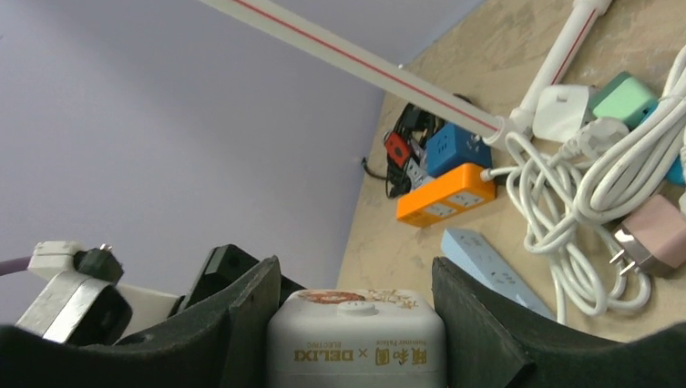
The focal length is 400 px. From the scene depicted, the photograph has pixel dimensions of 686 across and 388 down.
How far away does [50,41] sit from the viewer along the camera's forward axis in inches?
28.48

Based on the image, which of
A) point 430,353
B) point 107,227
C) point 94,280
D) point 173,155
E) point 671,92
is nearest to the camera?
point 430,353

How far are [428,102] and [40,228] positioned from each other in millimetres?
661

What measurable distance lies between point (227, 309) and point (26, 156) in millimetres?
774

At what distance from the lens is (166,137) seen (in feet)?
2.508

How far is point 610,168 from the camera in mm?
276

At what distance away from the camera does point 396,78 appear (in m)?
0.377

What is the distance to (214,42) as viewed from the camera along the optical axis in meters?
0.834

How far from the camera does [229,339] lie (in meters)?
0.085

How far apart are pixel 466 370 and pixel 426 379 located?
0.038 feet

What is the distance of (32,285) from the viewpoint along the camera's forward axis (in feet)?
2.117

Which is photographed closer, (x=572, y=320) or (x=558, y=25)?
(x=572, y=320)

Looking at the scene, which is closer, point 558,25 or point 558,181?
point 558,181

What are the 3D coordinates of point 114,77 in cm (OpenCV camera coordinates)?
(-42.3, -21.5, 75.1)

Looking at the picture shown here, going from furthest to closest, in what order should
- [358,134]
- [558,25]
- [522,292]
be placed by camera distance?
[358,134] → [558,25] → [522,292]

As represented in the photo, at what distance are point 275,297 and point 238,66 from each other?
800 mm

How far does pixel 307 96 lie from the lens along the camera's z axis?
0.891 metres

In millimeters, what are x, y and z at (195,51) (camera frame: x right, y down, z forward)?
(-298, -288, 816)

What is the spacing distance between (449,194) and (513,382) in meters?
0.416

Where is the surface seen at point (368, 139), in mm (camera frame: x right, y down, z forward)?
(61, -126, 927)

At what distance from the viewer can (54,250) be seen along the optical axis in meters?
0.190

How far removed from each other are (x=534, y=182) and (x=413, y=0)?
51.2 centimetres

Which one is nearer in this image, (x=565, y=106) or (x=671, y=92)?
(x=671, y=92)
